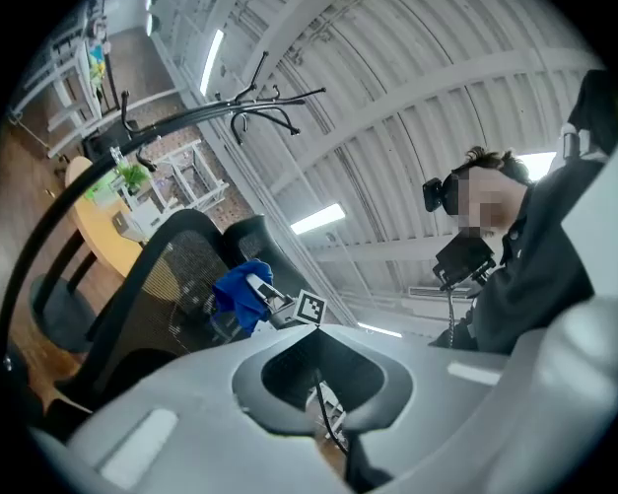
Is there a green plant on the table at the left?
Yes, there's a green plant on it.
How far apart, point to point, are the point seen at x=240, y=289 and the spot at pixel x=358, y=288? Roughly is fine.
Looks like 3.3 m.
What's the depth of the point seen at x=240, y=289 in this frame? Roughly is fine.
I'd estimate 0.3 m.
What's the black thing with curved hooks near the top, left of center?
It's the top of a coat rack.
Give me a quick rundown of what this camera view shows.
It's a tilted fisheye view of an indoor workspace with a white corrugated ceiling and strip lights. There are dark chairs, a wooden table and a black coat rack on the left, and a person in dark clothing wearing head-mounted gear on the right. A pale gripper body fills the bottom, with a blue cloth just beyond it.
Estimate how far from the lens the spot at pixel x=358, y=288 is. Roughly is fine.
3.2 m.
